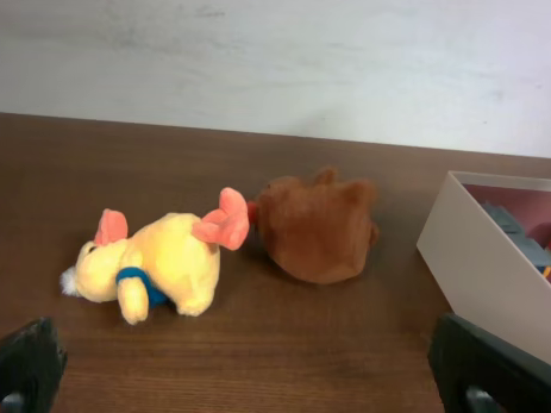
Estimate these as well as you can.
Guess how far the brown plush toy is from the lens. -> 0.328 m
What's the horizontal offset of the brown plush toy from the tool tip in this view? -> right: 0.051 m
